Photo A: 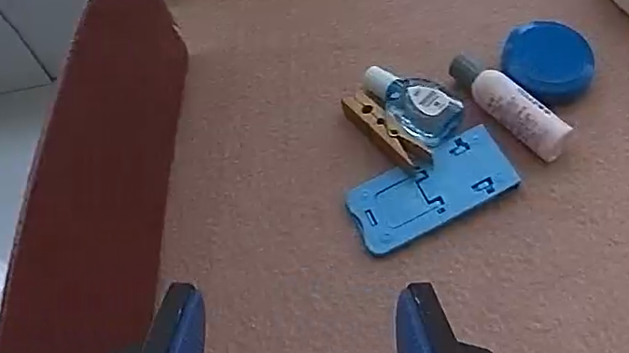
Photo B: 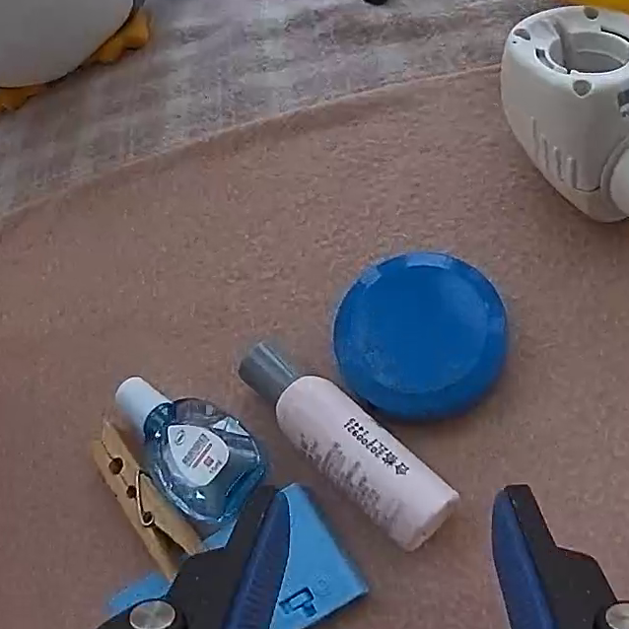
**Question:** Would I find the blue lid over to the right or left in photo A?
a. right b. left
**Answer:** a

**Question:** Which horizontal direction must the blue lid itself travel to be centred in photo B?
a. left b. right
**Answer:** a

